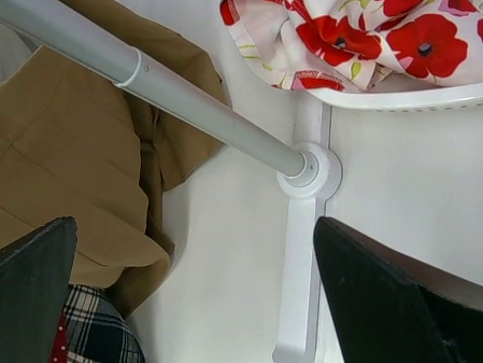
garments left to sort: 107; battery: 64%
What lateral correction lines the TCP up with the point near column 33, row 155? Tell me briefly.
Around 12.1 centimeters to the left.
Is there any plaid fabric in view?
Yes, there is some plaid fabric.
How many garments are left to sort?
107 garments
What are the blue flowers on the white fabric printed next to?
The flowers are red, not blue.
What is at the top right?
It is a white floral-print fabric.
